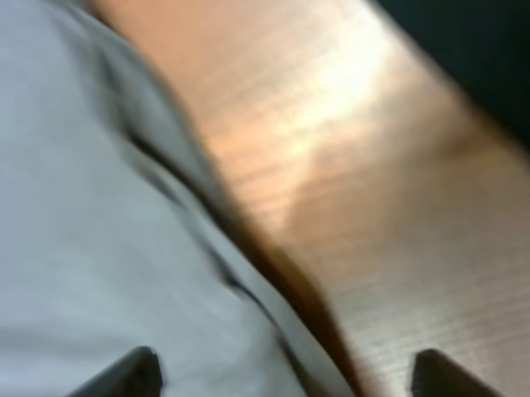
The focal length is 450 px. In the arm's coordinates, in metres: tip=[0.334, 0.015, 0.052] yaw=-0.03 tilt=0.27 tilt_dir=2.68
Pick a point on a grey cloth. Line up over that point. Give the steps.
Grey cloth: pixel (44, 258)
Spot straight below the gripper: (329, 254)
Offset right in the image: about -0.123 m
Offset up in the image: about -0.017 m
Image right, in the arm's axes = (cos(yaw), sin(yaw)) = (cos(-0.03), sin(-0.03)) = (1.000, -0.030)
Image up, in the arm's axes = (-sin(yaw), cos(yaw)) = (0.030, 1.000)
Move = offset right * image right + offset up * image up = -0.123 * (1.000, -0.030) + (-0.017) * (0.030, 1.000) = (-0.124, -0.013) m
Goal = tip + move = (0.334, 0.015) + (-0.124, -0.013) = (0.210, 0.002) m
Length of the move = sqrt((-0.124)^2 + (-0.013)^2) = 0.125 m
Lined up already (within 0.02 m)? 0.125 >= 0.02, so no
